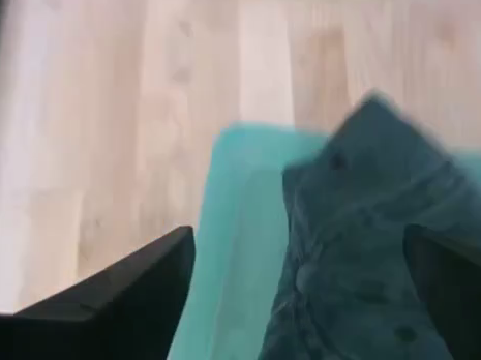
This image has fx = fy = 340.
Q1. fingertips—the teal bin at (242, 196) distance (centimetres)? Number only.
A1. 16.9

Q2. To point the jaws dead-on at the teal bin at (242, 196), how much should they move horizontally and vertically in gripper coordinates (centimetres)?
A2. left: 2.9 / down: 5.3

